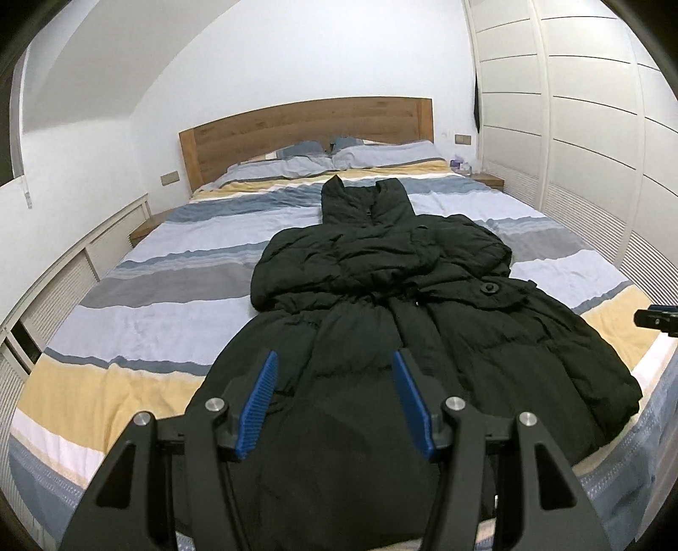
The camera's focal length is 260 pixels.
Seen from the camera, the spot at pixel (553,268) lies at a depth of 46.8cm.
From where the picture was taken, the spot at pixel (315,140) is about 159.1cm away.
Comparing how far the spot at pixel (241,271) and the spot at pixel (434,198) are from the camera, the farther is the spot at pixel (434,198).
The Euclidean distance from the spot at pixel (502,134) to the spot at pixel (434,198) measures 128.0cm.
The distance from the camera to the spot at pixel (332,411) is 22.1cm.
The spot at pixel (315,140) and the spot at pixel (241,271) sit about 138.8cm from each other.
